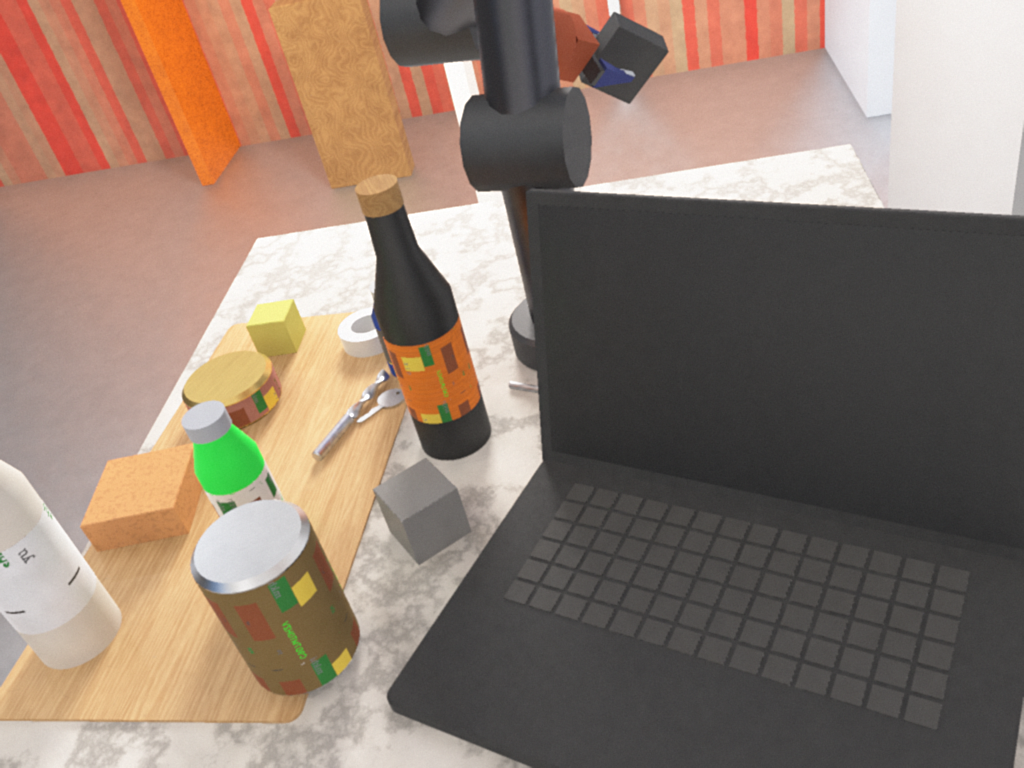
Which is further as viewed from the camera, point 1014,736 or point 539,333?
point 539,333

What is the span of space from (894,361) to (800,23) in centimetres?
345.5

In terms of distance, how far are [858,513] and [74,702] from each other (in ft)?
1.756

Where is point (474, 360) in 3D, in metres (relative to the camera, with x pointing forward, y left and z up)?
(0.856, 0.034, 0.022)

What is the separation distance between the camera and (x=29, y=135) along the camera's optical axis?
164.34 inches

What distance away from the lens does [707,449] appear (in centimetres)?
63.5

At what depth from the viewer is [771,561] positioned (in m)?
0.592

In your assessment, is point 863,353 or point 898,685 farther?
point 863,353

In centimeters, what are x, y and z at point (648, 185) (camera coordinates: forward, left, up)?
(105.7, -15.5, 22.5)

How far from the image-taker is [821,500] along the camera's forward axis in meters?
0.606

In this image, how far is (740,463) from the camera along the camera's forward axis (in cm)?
62.6

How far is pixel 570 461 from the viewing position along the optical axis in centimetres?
70.1

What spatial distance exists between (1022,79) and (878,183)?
1247 mm

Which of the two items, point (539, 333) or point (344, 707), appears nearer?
point (344, 707)

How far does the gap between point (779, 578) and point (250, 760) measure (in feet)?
1.129

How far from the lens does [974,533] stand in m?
0.563

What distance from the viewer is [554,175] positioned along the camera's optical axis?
2.303 feet

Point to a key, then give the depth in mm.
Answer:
(385, 402), 823 mm
